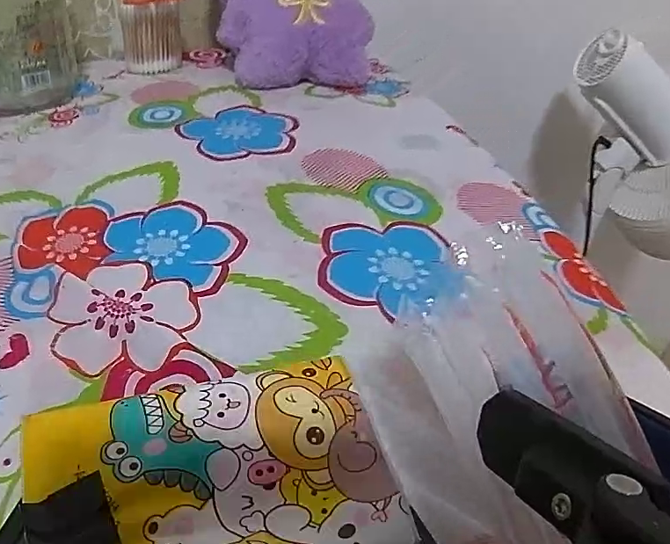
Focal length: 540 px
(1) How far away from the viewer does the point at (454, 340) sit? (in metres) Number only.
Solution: 0.136
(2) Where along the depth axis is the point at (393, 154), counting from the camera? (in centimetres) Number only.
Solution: 36.0
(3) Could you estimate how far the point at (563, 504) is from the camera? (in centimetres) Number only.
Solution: 8.8
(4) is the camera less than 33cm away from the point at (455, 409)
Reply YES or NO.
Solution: YES
